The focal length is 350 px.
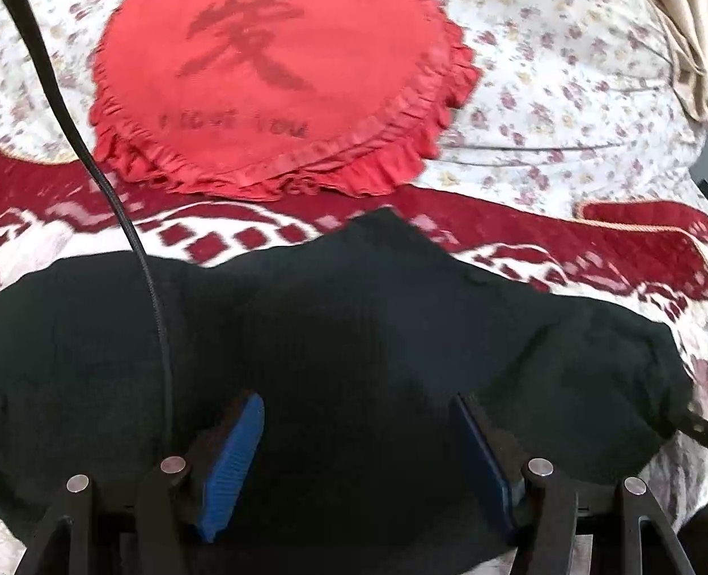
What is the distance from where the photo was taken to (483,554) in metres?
0.120

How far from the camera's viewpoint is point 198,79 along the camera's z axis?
240 mm

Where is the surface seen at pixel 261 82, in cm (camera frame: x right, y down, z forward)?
(-7.8, -17.6, 25.4)

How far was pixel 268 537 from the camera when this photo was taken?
0.110 metres

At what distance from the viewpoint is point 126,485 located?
0.063 meters

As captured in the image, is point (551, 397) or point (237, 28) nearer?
point (551, 397)

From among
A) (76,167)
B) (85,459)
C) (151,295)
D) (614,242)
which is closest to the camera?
(85,459)

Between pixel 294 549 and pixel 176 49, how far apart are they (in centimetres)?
36.6

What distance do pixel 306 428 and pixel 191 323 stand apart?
0.070 meters

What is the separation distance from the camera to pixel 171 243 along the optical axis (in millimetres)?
221

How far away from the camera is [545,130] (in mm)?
427

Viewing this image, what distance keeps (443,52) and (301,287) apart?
306mm

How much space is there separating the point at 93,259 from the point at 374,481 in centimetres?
17.3

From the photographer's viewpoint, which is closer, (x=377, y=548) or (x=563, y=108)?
(x=377, y=548)

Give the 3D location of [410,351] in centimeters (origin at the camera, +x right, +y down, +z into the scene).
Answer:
(2.9, 3.2, 17.2)

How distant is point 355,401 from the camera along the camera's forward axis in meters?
0.148

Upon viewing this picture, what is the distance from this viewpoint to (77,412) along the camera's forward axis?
10.8 centimetres
